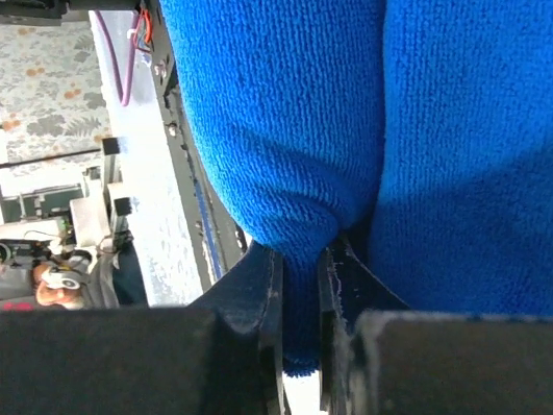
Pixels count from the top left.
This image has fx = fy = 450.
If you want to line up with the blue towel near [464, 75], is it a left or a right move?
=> Right.
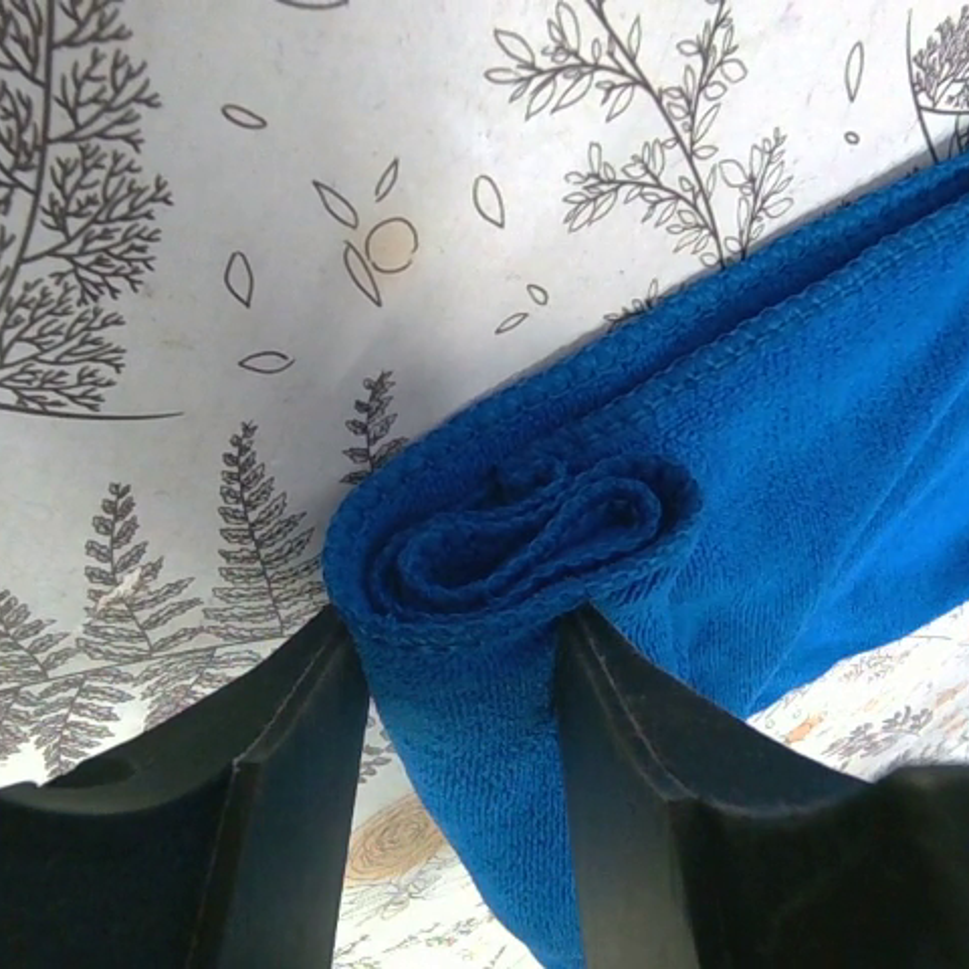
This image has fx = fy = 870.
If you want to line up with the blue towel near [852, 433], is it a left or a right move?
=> Right.
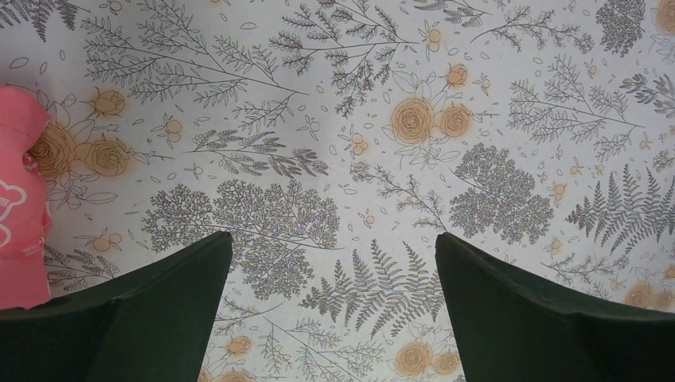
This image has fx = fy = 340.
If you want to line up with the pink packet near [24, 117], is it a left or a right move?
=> Left.
